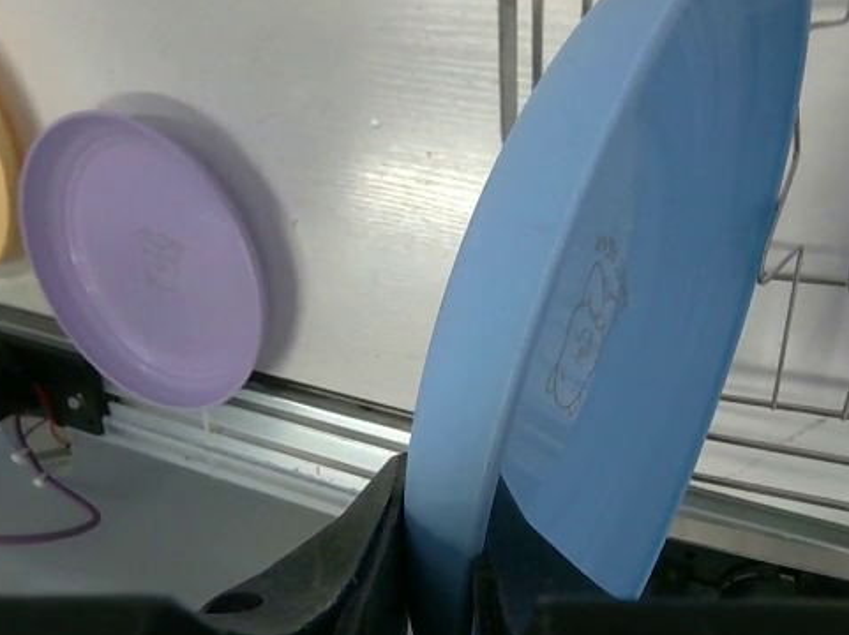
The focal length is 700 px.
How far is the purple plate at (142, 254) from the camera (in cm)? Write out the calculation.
Actual span ~ 19.9 cm
Edges: (72, 116), (216, 403)
Span in pixels = sqrt((216 - 72)**2 + (403 - 116)**2) = 321 px
Depth = focal length * actual span / span in pixels = 700 * 19.9 / 321 = 43.4 cm
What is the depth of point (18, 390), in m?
0.562
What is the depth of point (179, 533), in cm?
59.9
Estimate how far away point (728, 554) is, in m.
0.385
